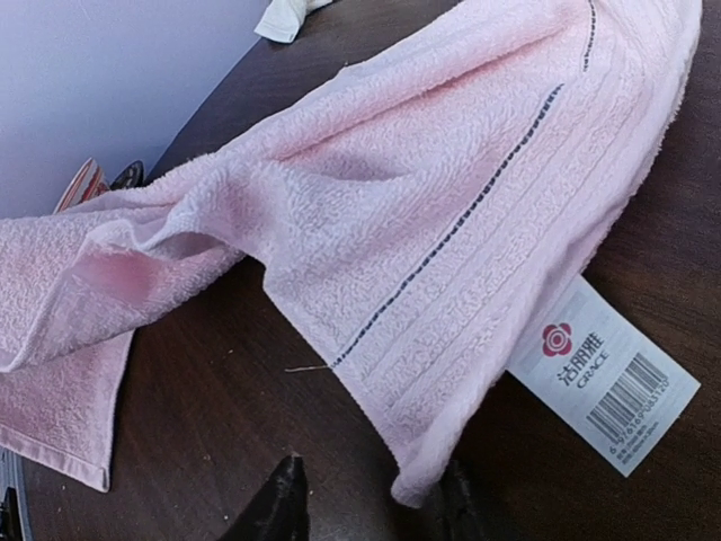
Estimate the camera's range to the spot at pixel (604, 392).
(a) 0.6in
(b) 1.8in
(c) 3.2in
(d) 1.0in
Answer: c
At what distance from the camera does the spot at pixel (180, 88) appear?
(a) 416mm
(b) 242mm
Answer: a
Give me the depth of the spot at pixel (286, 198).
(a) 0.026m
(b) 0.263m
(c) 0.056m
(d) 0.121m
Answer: d
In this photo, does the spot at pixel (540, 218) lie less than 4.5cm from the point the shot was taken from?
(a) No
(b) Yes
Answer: a
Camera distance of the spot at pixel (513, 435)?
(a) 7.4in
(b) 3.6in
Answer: b
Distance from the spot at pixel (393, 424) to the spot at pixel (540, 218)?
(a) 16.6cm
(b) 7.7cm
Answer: b
